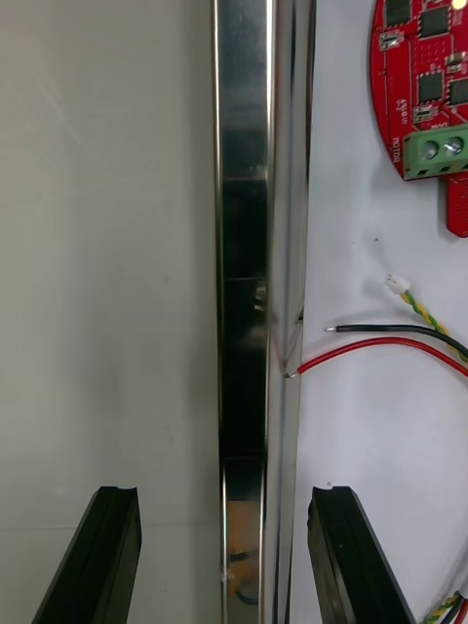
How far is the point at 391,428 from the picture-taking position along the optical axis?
0.382ft

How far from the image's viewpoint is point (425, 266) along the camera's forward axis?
0.103m

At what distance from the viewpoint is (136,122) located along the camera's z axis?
0.099 m

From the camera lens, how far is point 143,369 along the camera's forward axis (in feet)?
0.387

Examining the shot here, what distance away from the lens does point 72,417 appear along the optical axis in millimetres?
124

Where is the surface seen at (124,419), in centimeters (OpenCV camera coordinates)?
(-3.3, 3.5, 12.3)

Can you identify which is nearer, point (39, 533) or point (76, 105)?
point (76, 105)

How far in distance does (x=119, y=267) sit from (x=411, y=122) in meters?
0.084

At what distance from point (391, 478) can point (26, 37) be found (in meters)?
0.161

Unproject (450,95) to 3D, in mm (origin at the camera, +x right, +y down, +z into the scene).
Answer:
(53, -51, 90)

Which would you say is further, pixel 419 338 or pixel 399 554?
pixel 399 554

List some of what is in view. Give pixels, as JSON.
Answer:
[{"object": "tray", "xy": [243, 244]}]

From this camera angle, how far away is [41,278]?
0.111m

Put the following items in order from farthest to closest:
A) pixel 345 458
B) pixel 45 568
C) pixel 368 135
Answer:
pixel 45 568 → pixel 345 458 → pixel 368 135

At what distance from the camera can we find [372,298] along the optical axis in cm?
10.6

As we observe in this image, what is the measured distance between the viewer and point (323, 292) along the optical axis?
0.106m

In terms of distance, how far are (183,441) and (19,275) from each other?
0.071 meters
